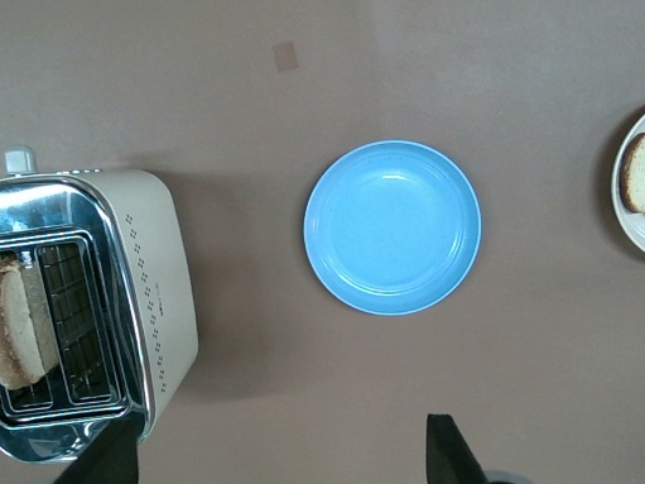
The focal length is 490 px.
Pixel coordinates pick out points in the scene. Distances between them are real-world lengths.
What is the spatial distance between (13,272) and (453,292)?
1.490ft

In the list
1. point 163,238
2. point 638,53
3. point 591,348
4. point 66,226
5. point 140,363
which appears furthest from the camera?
point 591,348

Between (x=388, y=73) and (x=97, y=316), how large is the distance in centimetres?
38.8

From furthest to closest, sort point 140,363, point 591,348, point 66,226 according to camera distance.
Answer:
1. point 591,348
2. point 140,363
3. point 66,226

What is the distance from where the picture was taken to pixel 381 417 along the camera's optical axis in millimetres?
617

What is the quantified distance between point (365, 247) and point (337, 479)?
309mm

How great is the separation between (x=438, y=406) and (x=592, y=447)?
8.22 inches

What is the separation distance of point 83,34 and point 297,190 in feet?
0.959

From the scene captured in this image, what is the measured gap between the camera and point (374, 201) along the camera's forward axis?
0.561m

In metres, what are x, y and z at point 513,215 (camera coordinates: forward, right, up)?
(0.574, 0.223, 0.031)

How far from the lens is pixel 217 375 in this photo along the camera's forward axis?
0.604m

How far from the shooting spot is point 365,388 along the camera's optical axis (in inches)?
24.00

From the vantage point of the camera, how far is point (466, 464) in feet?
0.388

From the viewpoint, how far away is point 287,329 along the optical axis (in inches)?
23.42

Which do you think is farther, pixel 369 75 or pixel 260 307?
pixel 260 307

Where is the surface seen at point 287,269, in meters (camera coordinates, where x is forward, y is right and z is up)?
(0.582, -0.042, -0.033)

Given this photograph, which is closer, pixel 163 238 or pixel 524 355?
pixel 163 238

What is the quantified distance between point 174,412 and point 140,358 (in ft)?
0.769

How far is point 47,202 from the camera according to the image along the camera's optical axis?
381 mm

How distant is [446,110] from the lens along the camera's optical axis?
21.77 inches

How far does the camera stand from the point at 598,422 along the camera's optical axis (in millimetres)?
620

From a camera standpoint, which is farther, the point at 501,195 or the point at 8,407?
the point at 501,195

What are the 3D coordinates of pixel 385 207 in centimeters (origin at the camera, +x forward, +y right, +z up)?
(56.3, 7.2, 3.9)
